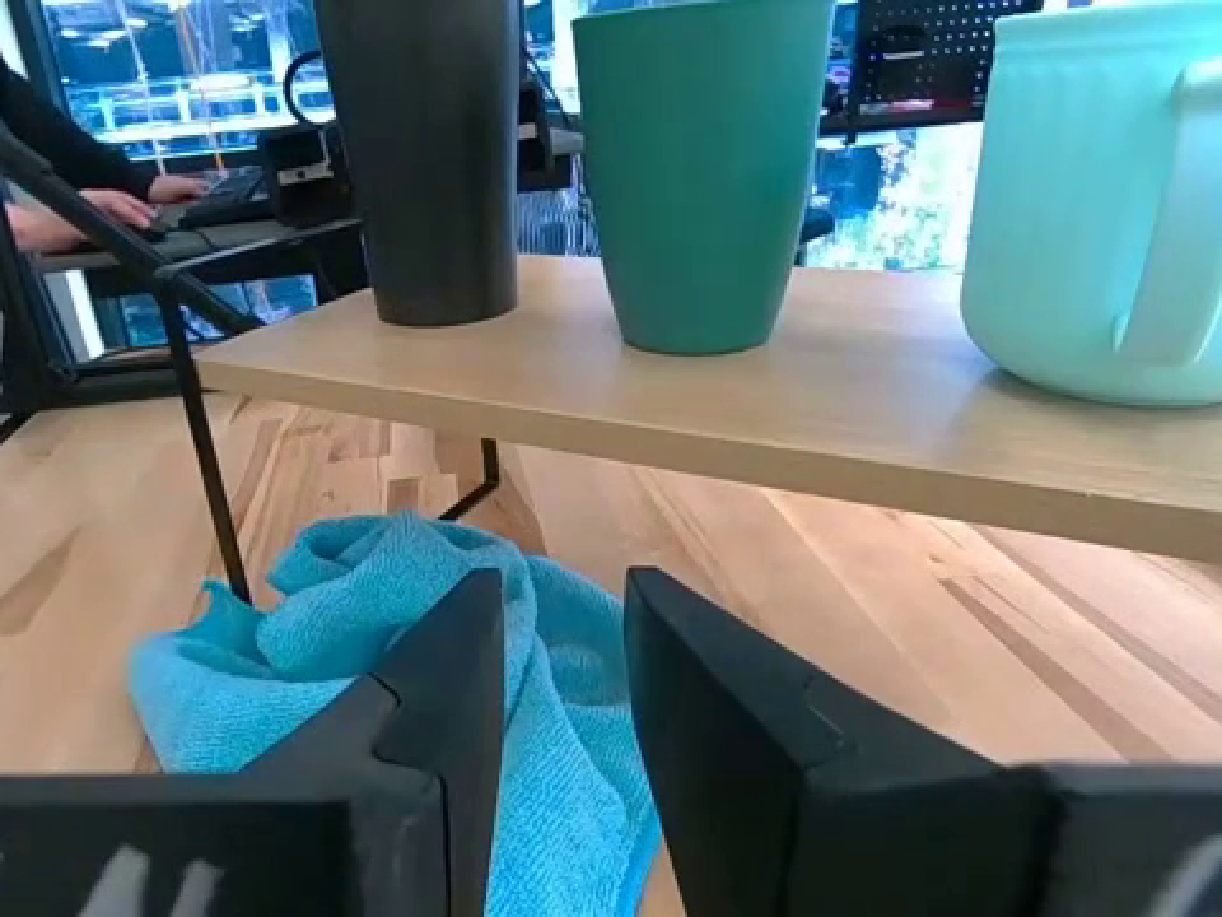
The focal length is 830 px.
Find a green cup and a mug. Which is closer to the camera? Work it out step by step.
Green cup: at (701, 72), depth ≈ 22.8 cm
Mug: at (1126, 306), depth ≈ 19.3 cm
Comparison: 19.3 < 22.8
Closer: mug
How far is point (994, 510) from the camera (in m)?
0.18
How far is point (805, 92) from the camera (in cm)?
23.8
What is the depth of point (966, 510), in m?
0.19
